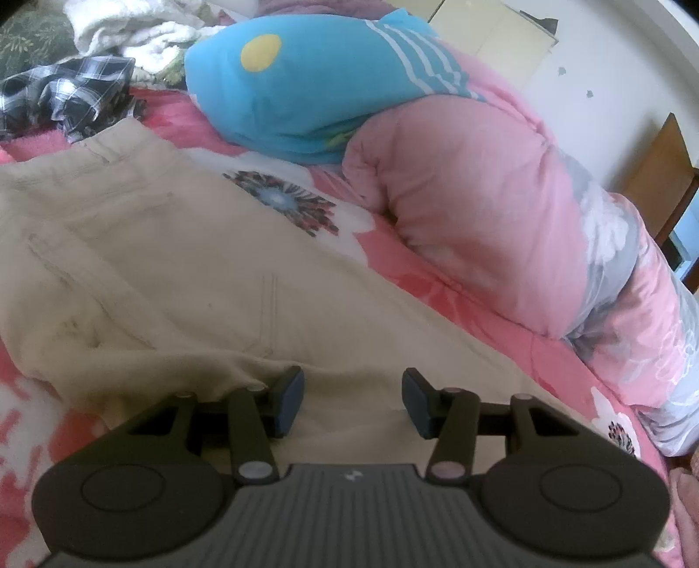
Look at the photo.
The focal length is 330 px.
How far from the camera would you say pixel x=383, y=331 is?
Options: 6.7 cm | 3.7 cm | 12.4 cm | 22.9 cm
22.9 cm
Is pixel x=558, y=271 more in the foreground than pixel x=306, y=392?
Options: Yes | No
No
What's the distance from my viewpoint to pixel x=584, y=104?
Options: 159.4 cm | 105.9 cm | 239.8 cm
159.4 cm
